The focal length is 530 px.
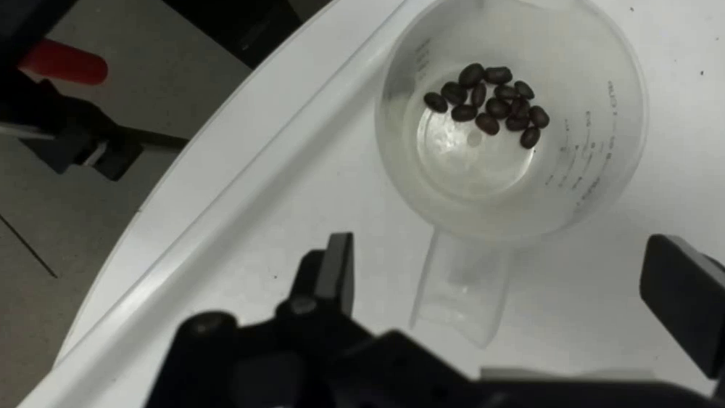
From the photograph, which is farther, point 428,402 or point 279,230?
point 279,230

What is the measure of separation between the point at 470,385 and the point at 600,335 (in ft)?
0.60

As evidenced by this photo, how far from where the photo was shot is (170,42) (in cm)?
111.6

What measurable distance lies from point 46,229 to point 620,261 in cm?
118.1

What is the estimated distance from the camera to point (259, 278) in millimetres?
260

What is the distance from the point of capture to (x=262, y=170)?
0.25 m

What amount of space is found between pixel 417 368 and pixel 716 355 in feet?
0.28

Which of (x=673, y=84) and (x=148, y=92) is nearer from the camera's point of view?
(x=673, y=84)

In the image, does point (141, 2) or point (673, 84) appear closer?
point (673, 84)

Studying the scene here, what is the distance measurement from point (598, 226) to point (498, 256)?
48 mm

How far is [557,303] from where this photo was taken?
0.796 ft

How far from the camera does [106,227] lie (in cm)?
112.3

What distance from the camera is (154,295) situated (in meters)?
0.25

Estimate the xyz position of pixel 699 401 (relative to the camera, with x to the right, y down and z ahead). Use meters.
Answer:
(0.058, 0.034, 0.089)

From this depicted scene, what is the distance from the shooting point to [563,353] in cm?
24.3

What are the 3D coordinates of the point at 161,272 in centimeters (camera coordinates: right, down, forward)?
(-9.2, 3.1, 25.2)

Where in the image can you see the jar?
[583,62]

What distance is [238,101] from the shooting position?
26.6cm
